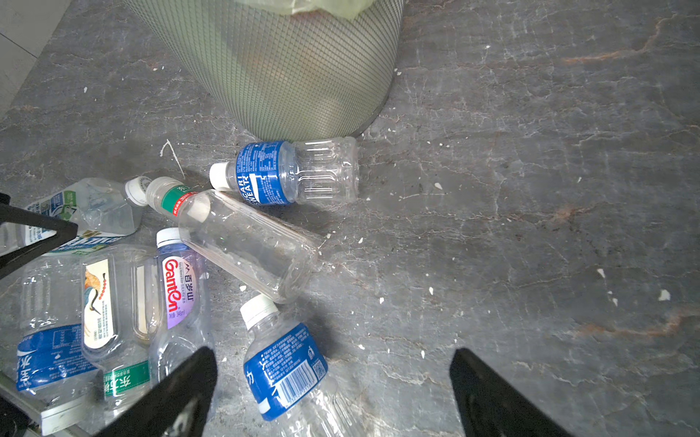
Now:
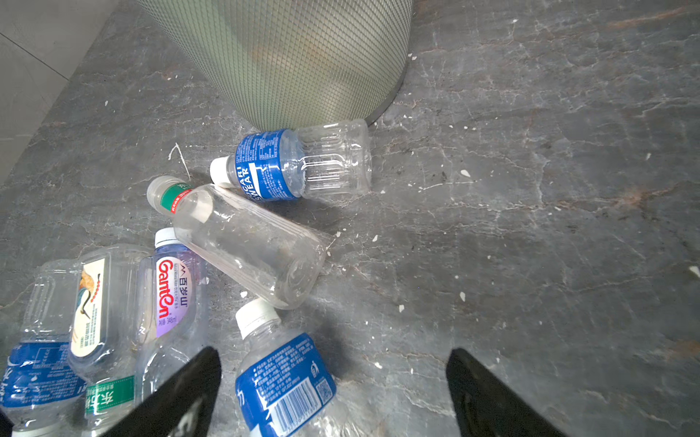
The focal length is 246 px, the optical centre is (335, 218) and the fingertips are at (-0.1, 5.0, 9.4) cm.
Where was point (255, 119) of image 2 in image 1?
[250, 127]
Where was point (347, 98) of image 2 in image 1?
[339, 113]
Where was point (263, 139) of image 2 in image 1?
[263, 151]
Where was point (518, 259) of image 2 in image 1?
[476, 261]
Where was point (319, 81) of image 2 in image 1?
[313, 97]
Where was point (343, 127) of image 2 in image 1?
[336, 145]
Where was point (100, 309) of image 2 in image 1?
[109, 305]
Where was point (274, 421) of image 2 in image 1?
[280, 394]
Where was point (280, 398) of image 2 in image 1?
[284, 377]
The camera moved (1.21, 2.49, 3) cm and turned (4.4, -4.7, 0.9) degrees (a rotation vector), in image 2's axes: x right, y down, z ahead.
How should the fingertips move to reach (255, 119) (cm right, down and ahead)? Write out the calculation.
Match in image 1: (250, 127)
Lens distortion: small
Corrected for the turn = (250, 127) rotated by (-4.4, 4.7, -0.9) degrees = (273, 151)
Disparity in y = 151 − 119 = 32 px
Pixels from centre = 151 − 218 = -67 px
Depth = (focal length × move down − pixels from centre × move ahead) ÷ disparity = (246 × 2.49 − (-67) × 3) ÷ 32 = (612.54 − (-201)) ÷ 32 = 813.54 ÷ 32 = 25.4 cm
Right of the camera ≈ -8.3 cm
Down from the camera ≈ -9.5 cm
From the fingertips = (right, down, depth) − fingertips = (-8.3, -9.5, 25.4) − (-0.1, 5.0, 9.4) = (-8.2, -14.5, 16.0) cm
Would the fingertips close on that exact spot? no
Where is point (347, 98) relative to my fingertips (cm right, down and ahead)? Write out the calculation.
Match in image 1: (339, 113)
Lens distortion: small
Corrected for the turn = (339, 113) rotated by (-4.4, 4.7, -0.9) degrees = (357, 134)
Disparity in y = 134 − 98 = 36 px
Pixels from centre = 134 − 218 = -84 px
Depth = (focal length × move down − pixels from centre × move ahead) ÷ disparity = (246 × 2.49 − (-84) × 3) ÷ 36 = (612.54 − (-252)) ÷ 36 = 864.54 ÷ 36 = 24.0 cm
Right of the camera ≈ 1.3 cm
Down from the camera ≈ -11.0 cm
From the fingertips = (right, down, depth) − fingertips = (1.3, -11.0, 24.0) − (-0.1, 5.0, 9.4) = (1.4, -16.0, 14.6) cm
Would the fingertips close on that exact spot? no
